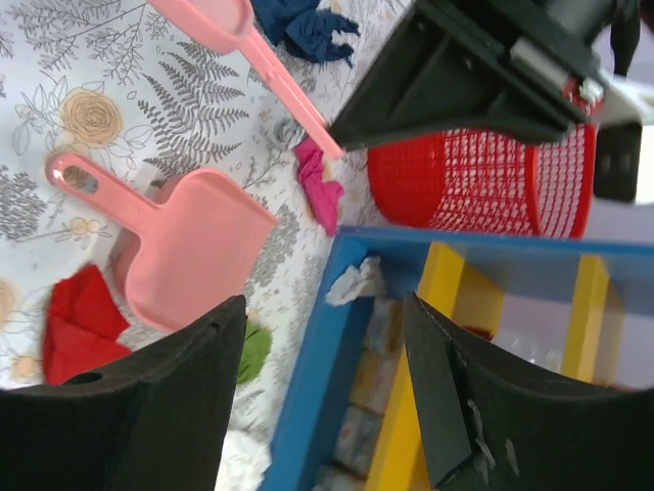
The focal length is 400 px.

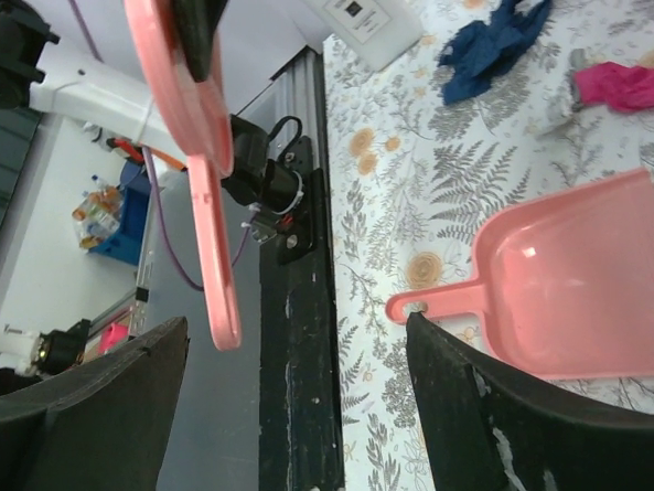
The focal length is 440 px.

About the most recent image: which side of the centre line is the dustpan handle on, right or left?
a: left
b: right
b: right
